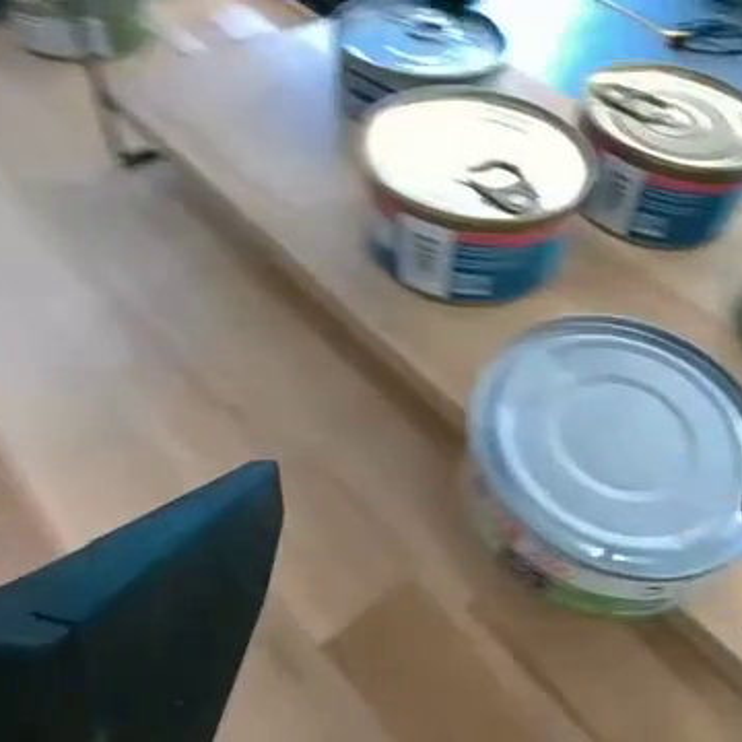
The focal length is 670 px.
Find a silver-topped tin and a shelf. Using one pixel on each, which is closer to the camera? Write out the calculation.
Silver-topped tin: pixel (615, 462), depth ≈ 17.8 cm
Shelf: pixel (326, 223), depth ≈ 27.8 cm
Comparison: 17.8 < 27.8
Closer: silver-topped tin
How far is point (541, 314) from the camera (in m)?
0.257
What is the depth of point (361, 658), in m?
0.212
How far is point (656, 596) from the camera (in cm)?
16.9
